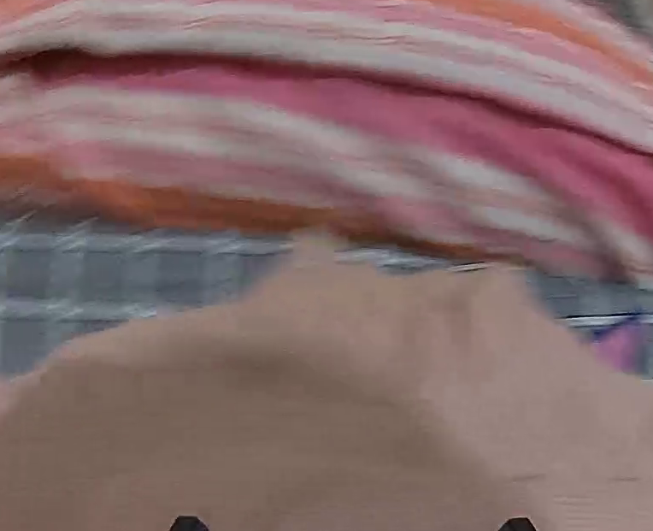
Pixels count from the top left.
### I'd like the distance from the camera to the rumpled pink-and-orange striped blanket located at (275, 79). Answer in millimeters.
I'd say 272 mm.

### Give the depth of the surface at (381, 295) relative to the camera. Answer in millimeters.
I'd estimate 266 mm.

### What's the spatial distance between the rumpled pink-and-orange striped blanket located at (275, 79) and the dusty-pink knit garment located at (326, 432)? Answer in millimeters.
Around 183 mm, point to point.

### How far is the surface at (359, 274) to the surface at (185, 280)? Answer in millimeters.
approx 88 mm

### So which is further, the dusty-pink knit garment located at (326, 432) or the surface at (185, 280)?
The surface at (185, 280) is farther.

